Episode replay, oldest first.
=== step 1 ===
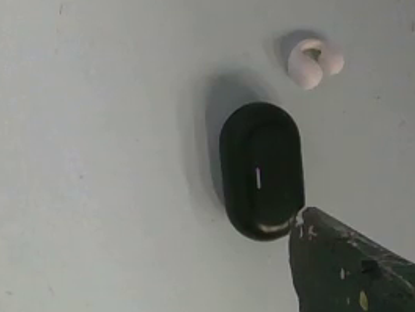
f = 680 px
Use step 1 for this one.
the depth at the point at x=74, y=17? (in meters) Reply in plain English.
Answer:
About 0.308 meters.
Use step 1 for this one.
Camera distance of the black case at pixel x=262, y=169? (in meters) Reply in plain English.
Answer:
Estimated at 0.323 meters.
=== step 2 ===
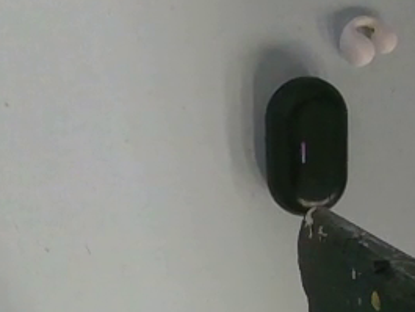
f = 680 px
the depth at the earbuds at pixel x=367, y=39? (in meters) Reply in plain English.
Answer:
0.345 meters.
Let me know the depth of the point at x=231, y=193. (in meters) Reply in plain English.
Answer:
The camera is 0.342 meters from the point at x=231, y=193.
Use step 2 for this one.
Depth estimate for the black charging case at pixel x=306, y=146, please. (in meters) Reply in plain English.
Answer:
Somewhere near 0.325 meters.
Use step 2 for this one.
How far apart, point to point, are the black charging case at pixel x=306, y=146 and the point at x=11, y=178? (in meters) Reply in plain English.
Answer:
That's roughly 0.138 meters.
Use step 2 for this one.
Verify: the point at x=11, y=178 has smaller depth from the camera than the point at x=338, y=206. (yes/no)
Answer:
Yes.
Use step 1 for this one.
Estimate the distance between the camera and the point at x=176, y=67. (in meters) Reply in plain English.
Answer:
The point at x=176, y=67 sits about 0.327 meters away.
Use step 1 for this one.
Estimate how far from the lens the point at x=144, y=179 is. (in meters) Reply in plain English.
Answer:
It's 0.328 meters away.
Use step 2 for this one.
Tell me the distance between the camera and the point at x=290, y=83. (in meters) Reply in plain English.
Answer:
I'd estimate 0.328 meters.
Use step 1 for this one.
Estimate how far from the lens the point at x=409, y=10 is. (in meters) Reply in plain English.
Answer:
Its depth is about 0.367 meters.
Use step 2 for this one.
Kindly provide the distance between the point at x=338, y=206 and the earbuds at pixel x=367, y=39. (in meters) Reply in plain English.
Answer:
Straight line: 0.085 meters.
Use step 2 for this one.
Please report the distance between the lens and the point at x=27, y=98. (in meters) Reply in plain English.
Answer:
Around 0.302 meters.
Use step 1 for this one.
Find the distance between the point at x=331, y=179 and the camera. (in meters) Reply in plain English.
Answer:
Its depth is about 0.363 meters.
